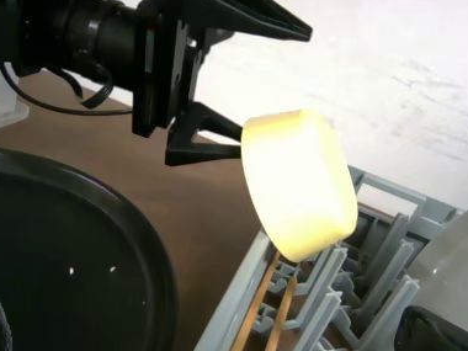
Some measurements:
Work out how far left or right the yellow bowl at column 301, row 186 is from the claw.
A. 2.3 inches right B. 2.3 inches left
=> A. 2.3 inches right
How much farther forward along the gripper's axis is the yellow bowl than the fingertips?
A. 10.4 inches B. 5.4 inches C. 20.1 inches
=> B. 5.4 inches
